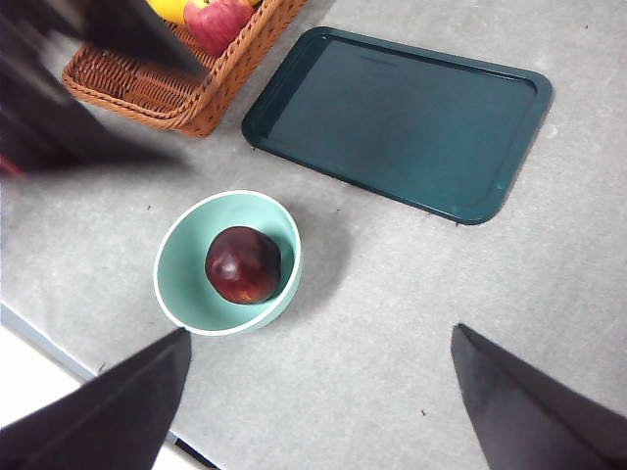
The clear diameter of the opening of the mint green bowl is 4.6 in.
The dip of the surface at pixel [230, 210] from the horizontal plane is 70 degrees.
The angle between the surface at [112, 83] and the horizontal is 60 degrees.
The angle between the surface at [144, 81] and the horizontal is 4 degrees.
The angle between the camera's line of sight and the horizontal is 61 degrees.
